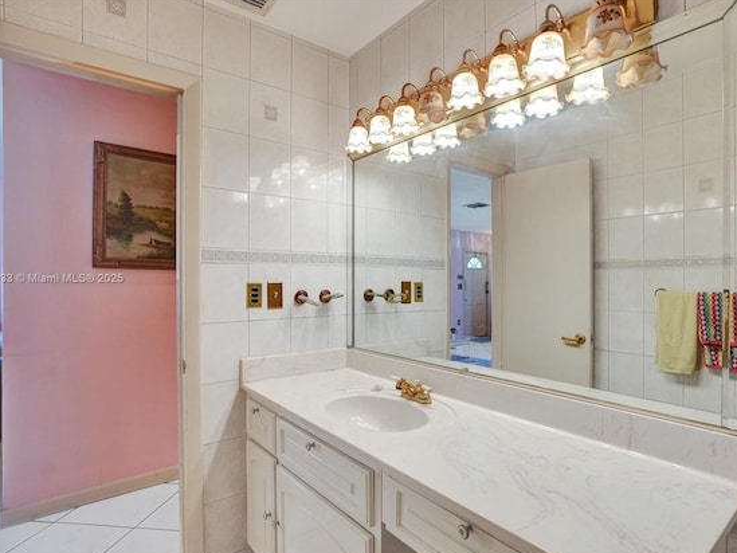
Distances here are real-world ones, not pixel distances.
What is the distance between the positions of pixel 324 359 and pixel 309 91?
131 centimetres

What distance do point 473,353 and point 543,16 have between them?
3.86 ft

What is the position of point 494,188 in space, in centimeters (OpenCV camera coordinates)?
(49, -34, 153)

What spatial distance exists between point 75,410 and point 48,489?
1.35 feet

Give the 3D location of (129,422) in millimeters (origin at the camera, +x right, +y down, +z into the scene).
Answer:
(-1421, 871, 2448)

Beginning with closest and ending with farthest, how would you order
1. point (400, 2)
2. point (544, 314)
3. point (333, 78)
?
1. point (544, 314)
2. point (400, 2)
3. point (333, 78)

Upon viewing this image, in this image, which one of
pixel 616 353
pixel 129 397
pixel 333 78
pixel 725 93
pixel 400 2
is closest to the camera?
pixel 725 93

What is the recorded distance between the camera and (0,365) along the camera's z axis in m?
2.19

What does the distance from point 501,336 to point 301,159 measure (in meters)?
1.23

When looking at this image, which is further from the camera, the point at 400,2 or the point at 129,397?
the point at 129,397

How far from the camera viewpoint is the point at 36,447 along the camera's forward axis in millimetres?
2172

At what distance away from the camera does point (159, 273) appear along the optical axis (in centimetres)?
254

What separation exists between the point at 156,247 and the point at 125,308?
40 centimetres

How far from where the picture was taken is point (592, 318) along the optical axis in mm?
1254

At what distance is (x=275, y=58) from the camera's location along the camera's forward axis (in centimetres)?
190

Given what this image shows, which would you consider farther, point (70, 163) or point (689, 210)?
point (70, 163)

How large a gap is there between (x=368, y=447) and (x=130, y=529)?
5.84 feet

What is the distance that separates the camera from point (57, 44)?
1.44 meters

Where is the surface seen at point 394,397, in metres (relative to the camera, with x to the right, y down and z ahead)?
(0.10, 0.47, 1.54)

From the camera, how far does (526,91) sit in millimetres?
1331

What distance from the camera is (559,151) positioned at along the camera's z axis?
4.32ft

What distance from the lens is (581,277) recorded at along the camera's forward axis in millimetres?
1287

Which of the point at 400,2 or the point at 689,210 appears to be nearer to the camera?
the point at 689,210
